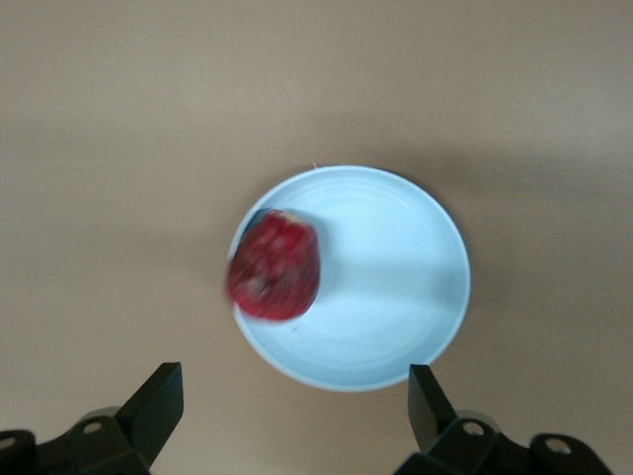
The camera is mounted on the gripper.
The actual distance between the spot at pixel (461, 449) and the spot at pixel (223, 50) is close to 306 mm.
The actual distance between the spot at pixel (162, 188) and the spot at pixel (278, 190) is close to 110 mm.
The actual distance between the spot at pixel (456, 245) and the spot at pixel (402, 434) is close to 208 mm.
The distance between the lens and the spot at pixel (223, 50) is 298 mm.
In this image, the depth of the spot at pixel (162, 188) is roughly 333 mm.
